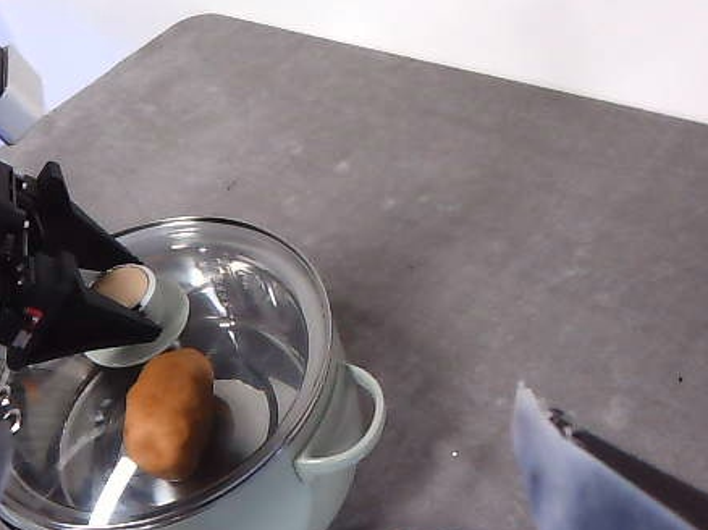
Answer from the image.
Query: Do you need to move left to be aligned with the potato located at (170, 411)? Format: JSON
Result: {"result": true}
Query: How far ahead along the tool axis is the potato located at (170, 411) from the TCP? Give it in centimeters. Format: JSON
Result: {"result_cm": 28.9}
